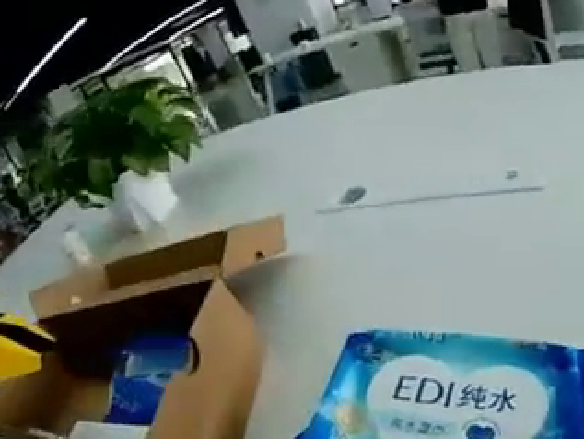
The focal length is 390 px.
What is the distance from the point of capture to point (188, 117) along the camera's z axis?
0.716m

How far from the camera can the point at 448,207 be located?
417 mm

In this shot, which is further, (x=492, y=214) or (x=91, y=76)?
(x=91, y=76)

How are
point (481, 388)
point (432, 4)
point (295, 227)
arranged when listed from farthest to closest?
point (432, 4)
point (295, 227)
point (481, 388)

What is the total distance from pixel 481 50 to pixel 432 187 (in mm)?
2529

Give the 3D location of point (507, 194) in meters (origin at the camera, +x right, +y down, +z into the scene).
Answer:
(0.242, -0.034, 0.393)

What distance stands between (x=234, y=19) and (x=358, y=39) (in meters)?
3.242

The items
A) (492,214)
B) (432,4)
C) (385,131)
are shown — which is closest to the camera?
(492,214)

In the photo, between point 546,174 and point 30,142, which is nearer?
point 546,174

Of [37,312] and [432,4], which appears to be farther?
[432,4]

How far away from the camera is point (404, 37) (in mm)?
2962

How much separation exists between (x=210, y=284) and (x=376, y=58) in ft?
10.015

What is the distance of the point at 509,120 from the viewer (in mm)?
555

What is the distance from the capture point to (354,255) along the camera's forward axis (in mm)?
413

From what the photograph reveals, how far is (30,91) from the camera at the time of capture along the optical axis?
5.101 m

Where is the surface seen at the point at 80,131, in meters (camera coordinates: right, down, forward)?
(-0.367, -0.162, 0.597)

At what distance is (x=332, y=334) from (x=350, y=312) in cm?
2.9

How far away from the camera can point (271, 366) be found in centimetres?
32.2

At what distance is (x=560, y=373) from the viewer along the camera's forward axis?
172 millimetres

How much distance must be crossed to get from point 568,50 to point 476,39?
68.6 centimetres

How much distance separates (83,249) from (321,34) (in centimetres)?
505.4

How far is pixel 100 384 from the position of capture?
0.386 metres

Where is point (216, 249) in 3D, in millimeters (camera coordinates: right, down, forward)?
(-95, 37, 484)
